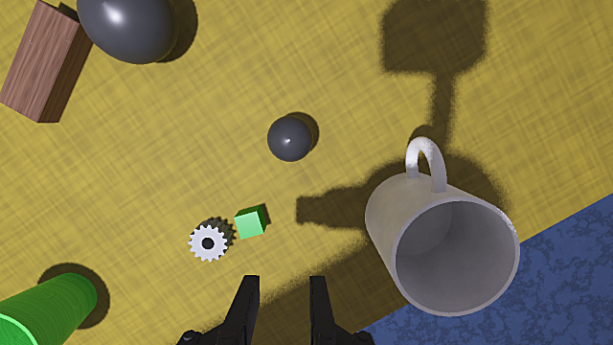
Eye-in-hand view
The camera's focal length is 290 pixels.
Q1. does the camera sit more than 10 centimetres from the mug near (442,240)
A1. Yes

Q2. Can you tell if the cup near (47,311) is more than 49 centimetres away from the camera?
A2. No

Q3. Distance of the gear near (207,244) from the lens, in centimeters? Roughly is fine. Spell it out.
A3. Twenty-eight centimetres

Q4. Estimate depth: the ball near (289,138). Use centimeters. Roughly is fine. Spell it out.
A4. Twenty-three centimetres

